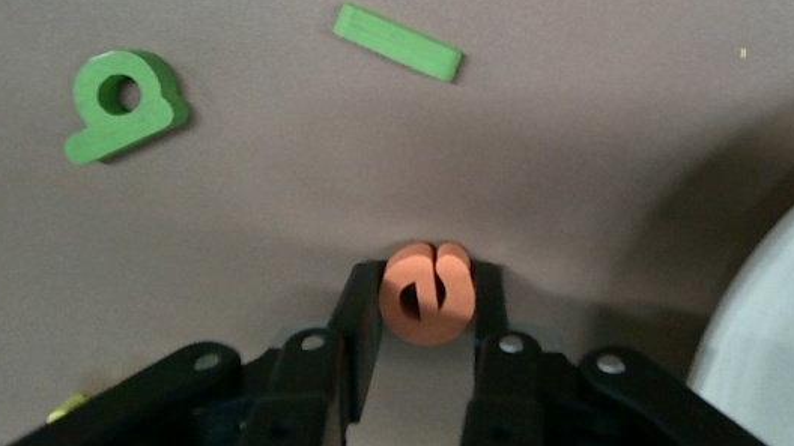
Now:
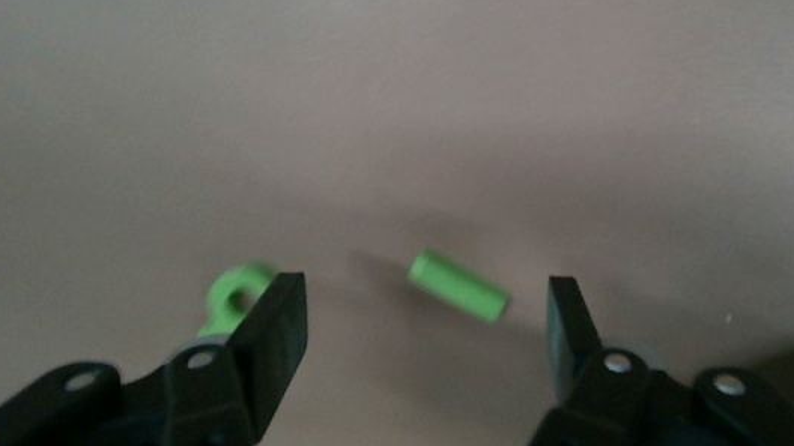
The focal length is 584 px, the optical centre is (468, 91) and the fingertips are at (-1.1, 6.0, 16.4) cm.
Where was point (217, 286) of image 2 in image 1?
[85, 72]
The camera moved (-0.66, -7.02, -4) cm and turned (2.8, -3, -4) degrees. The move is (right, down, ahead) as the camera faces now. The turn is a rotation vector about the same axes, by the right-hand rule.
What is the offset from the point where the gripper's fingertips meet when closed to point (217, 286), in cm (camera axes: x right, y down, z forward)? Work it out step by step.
Match in image 1: (85, 72)
Lens distortion: small
Without the rotation = (85, 72) rotated by (-2.8, 3, 4) degrees = (129, 76)
Disparity in y = 76 - 286 = -210 px
Pixels from centre = 76 - 91 = -15 px
Depth = (focal length * move down - pixels from centre * move ahead) / disparity = (584 * (-7.02) - (-15) * (-4)) / (-210) = (-4099.68 - 60) / (-210) = -4159.68 / (-210) = 19.8 cm
Right of the camera = (x - centre x) * depth / focal length = (217 - 468) * 19.8 / 584 = -8.5 cm
Down from the camera = (y - centre y) * depth / focal length = (286 - 91) * 19.8 / 584 = 6.6 cm
From the fingertips = (right, down, depth) - fingertips = (-8.5, 6.6, 19.8) - (-1.1, 6.0, 16.4) = (-7.4, 0.6, 3.4) cm
Between the fingers? no
